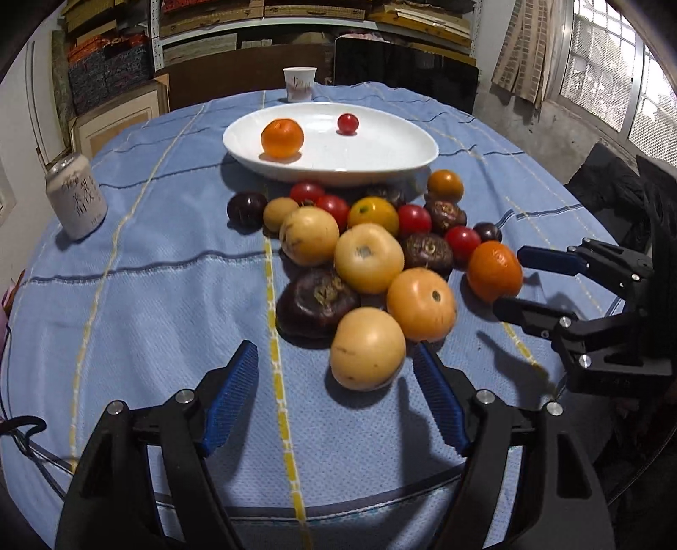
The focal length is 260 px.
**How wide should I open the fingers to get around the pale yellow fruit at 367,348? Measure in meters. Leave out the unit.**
0.034

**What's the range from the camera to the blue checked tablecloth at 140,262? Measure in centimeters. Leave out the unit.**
17.2

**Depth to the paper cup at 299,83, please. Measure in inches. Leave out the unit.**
17.1

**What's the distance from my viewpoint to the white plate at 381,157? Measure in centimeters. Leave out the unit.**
28.7

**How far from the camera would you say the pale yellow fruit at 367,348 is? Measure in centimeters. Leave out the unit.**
10.8

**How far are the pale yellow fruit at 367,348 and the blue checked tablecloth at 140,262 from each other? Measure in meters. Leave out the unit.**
0.191

